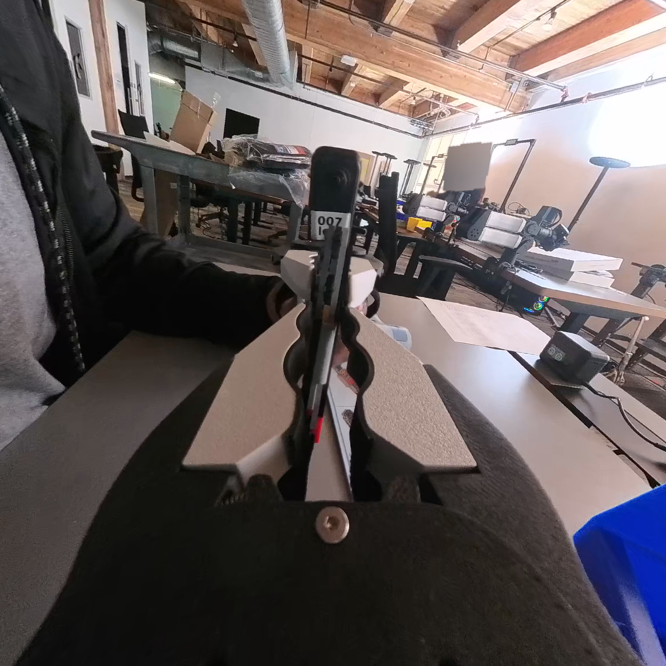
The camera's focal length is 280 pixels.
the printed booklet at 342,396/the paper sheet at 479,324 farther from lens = the paper sheet
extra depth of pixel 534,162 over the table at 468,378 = 4.01 m
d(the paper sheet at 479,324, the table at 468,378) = 0.25 m
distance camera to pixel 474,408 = 0.08 m
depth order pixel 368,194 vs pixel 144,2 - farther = pixel 144,2
